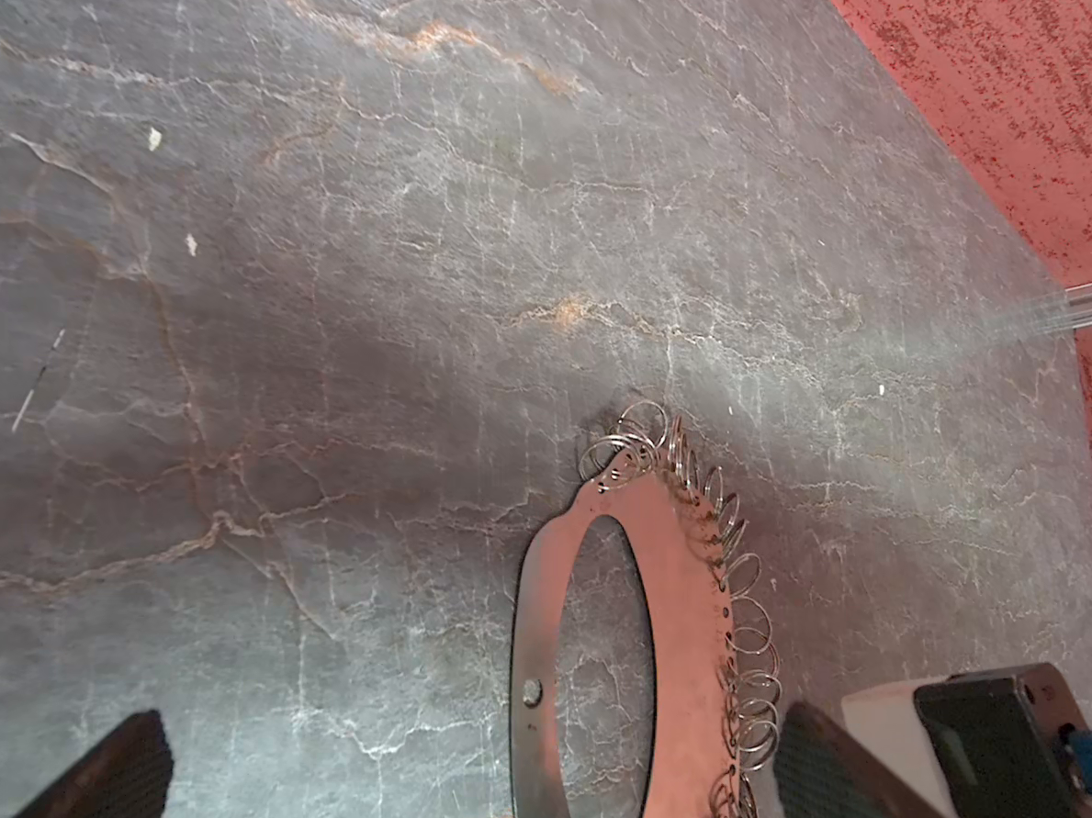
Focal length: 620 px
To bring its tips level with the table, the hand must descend 90 mm.
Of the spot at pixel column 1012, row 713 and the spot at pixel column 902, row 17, the spot at pixel column 1012, row 713 is higher.
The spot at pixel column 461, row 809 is 0 mm above the table.
